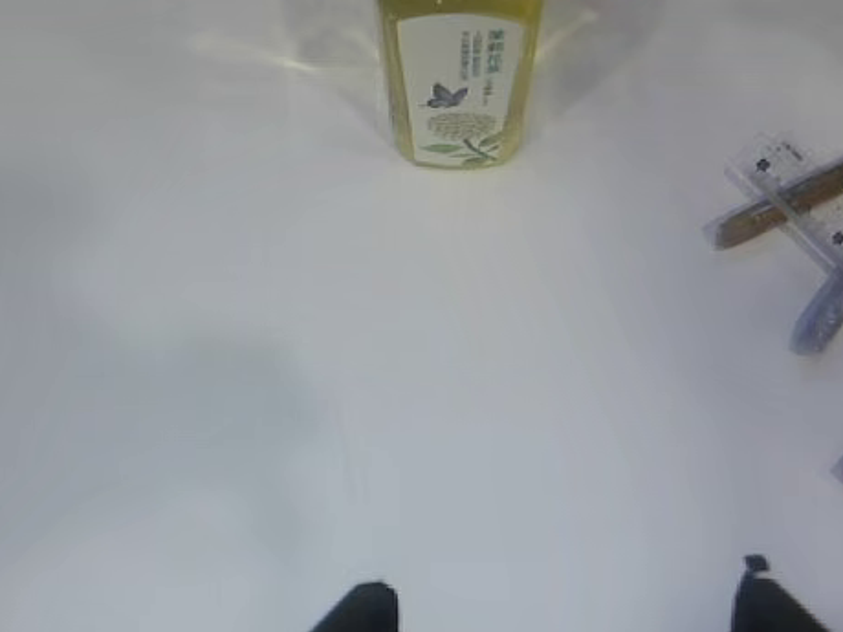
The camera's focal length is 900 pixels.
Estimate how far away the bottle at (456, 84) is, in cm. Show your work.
True size ≈ 5.7 cm
Edge pixels: (387, 84), (530, 84)
Size in pixels = 530 - 387 = 143 px
Distance from the camera = focal length · true size / size in pixels = 900 · 5.7 / 143 = 35.9 cm
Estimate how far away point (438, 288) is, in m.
0.418
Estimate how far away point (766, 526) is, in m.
0.420
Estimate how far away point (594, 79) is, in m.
0.443
